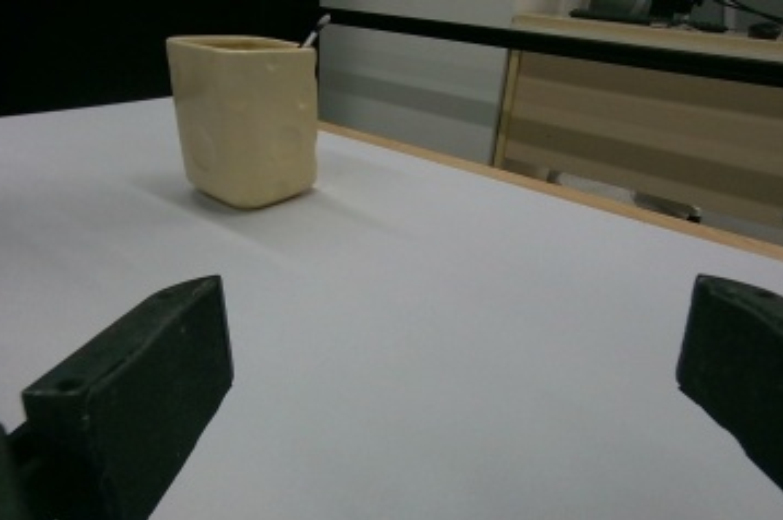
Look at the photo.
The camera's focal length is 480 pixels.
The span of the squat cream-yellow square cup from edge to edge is 9.7cm.
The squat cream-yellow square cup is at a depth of 30.0cm.
